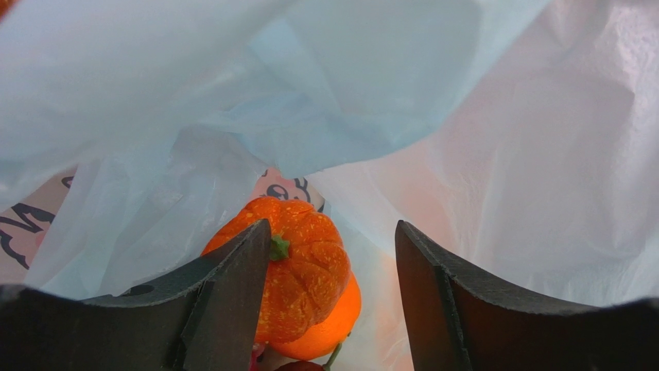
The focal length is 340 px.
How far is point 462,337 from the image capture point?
0.072 m

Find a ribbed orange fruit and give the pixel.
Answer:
(306, 267)

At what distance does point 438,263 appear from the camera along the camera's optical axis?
0.094 metres

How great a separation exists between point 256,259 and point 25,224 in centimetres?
17.7

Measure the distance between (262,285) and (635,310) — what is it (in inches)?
4.61

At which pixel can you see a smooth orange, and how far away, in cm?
[344, 317], 22.0 cm

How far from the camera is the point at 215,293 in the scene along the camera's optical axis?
0.081 m

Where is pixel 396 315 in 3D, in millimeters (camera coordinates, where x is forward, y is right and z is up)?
(324, 60, -123)

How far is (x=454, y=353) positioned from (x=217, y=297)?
0.058 meters

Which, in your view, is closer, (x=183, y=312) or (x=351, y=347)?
(x=183, y=312)

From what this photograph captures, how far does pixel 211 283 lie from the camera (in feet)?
0.262

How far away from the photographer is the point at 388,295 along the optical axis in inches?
13.02

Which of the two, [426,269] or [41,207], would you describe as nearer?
[426,269]

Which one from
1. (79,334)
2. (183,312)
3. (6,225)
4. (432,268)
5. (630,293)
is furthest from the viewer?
(630,293)

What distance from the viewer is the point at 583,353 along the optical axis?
4.2cm

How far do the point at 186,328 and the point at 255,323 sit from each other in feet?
0.199

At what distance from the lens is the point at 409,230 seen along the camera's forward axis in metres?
0.130

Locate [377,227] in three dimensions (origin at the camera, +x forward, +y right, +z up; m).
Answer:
(0.356, 0.046, -0.041)

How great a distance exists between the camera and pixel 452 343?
0.078 meters
